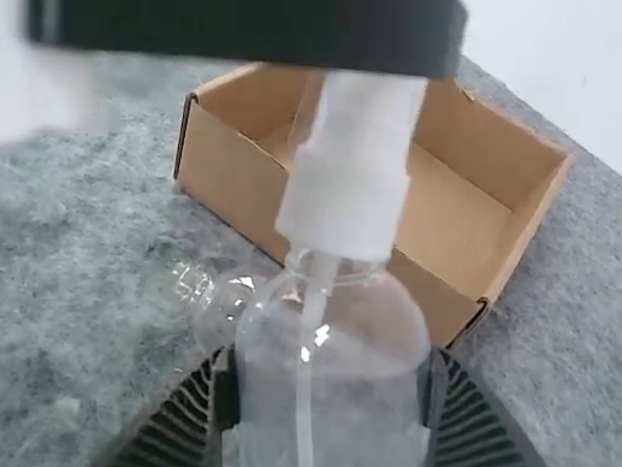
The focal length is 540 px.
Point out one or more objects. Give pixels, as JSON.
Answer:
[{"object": "clear bottle", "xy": [326, 441]}]

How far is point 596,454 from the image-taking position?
0.716 ft

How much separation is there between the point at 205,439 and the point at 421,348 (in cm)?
5.1

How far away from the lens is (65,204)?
243mm

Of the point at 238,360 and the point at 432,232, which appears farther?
the point at 432,232

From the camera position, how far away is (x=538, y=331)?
0.251 meters

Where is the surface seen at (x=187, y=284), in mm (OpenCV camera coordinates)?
(-50, 21, 223)

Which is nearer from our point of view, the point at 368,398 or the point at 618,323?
the point at 368,398

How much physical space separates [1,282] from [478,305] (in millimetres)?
181

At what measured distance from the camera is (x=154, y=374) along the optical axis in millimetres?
200

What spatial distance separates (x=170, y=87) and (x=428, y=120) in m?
0.151

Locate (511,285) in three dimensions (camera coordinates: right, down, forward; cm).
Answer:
(9.9, 2.6, 26.5)

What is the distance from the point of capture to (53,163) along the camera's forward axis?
256mm

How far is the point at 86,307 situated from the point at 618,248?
0.938 feet

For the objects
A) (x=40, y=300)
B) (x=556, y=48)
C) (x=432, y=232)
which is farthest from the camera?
(x=556, y=48)

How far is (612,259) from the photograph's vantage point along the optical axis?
0.306 m

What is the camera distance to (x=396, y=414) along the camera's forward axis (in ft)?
0.389

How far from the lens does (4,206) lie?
0.235 m
